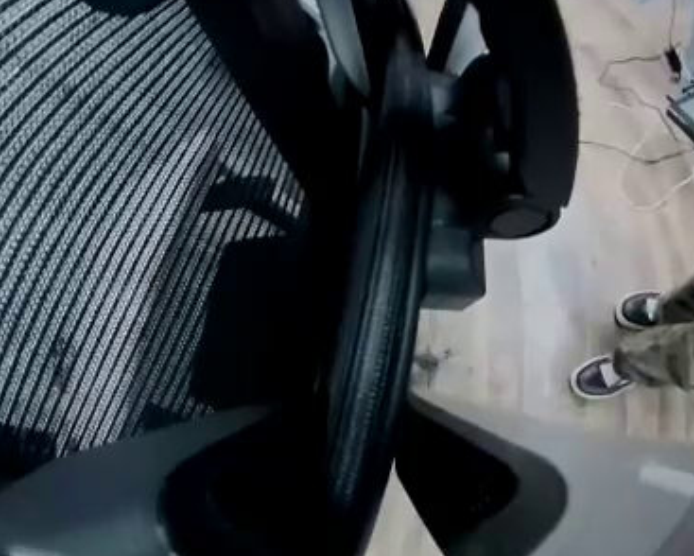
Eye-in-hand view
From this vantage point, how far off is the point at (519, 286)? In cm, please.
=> Estimated at 81.9 centimetres.
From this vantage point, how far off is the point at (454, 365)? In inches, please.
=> Roughly 33.8 inches from the viewpoint.
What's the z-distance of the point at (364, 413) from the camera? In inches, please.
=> Estimated at 3.1 inches.
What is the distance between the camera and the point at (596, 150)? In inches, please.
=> Its depth is about 30.3 inches.
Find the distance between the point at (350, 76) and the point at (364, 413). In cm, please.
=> The distance is about 15.4 centimetres.
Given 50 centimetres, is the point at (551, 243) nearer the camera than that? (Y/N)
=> N.
